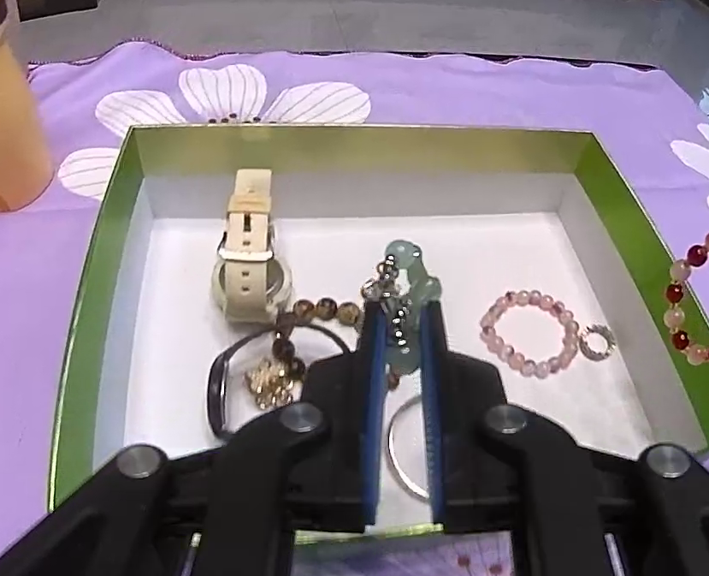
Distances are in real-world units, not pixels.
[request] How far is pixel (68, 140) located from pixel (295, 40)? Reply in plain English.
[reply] About 1109mm, straight-line.
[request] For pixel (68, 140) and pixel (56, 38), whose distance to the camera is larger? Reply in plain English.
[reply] Pixel (56, 38) sits farther back.
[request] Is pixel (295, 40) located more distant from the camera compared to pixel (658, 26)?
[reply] Nope
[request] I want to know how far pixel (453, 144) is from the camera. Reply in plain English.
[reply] Depth: 285mm.
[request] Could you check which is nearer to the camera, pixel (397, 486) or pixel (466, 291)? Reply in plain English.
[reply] Pixel (397, 486) is nearer.
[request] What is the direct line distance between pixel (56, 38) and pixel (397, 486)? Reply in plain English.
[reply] Straight line: 1529mm.
